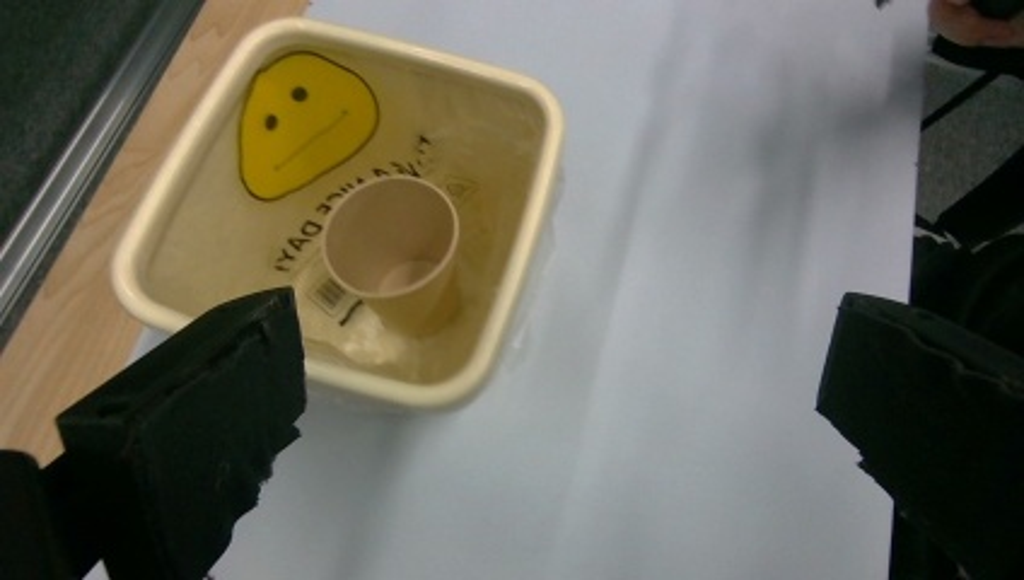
Any yellow smiley sticker in view?

yep

